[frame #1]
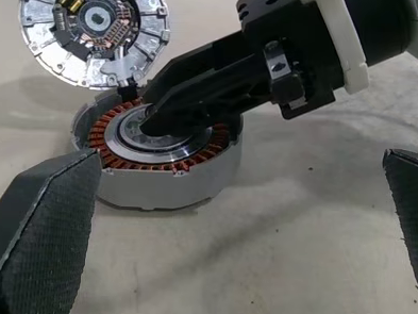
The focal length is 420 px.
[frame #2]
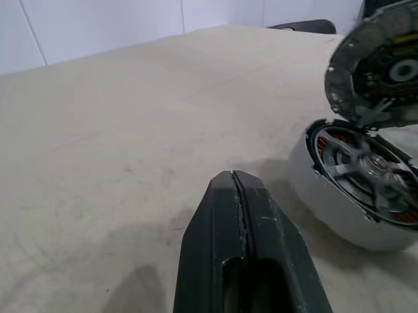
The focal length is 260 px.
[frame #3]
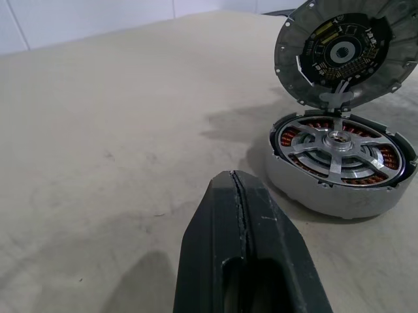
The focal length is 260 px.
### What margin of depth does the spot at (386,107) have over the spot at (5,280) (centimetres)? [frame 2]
Approximately 2.5 cm

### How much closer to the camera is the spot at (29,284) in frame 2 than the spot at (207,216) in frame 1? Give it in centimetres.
6.7 cm

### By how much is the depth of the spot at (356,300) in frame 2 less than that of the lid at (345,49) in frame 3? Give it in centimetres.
4.7 cm

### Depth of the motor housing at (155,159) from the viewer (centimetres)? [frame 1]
Approximately 20.8 cm

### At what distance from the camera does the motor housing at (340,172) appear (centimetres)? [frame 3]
Approximately 15.2 cm

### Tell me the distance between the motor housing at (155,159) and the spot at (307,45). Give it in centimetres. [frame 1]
Approximately 8.9 cm

